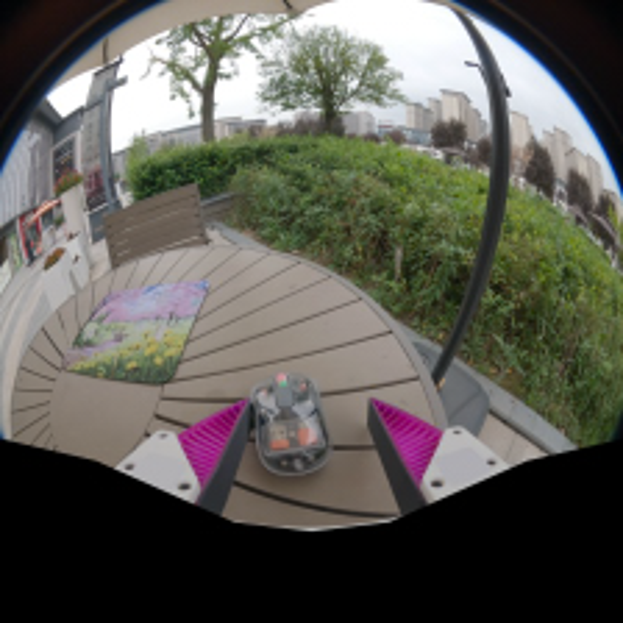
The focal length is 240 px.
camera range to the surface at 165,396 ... 22.2 centimetres
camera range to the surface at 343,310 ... 33.5 centimetres
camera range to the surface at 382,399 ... 22.3 centimetres
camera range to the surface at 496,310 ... 102.5 centimetres
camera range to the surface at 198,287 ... 38.3 centimetres
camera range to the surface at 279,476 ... 16.4 centimetres
